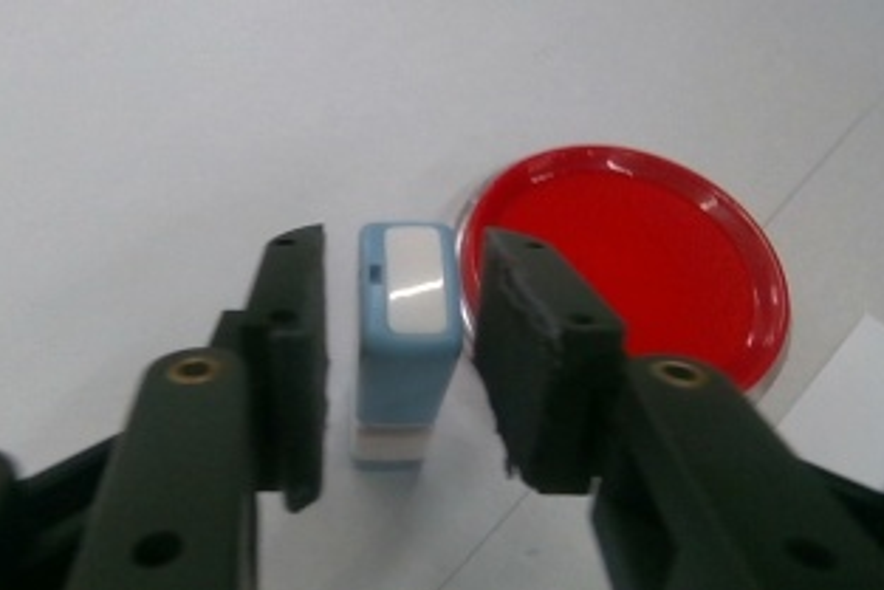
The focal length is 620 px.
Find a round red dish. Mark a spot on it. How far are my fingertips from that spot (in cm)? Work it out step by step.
Where the fingertips would meet: at (388, 312), depth ≈ 10.8 cm
Round red dish: at (653, 232), depth ≈ 15.0 cm
Ahead = object depth − fingertip depth = 15.0 − 10.8 = 4.2 cm
Right of the fingertips ≈ 6.7 cm
Down from the fingertips ≈ -2.1 cm
Straight-line distance = √(ahead² + right² + down²) = √(4.2² + 6.7² + (-2.1)²) = 8.2 cm
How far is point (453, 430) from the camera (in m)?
0.139
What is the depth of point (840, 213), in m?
0.171
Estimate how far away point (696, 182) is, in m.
0.155
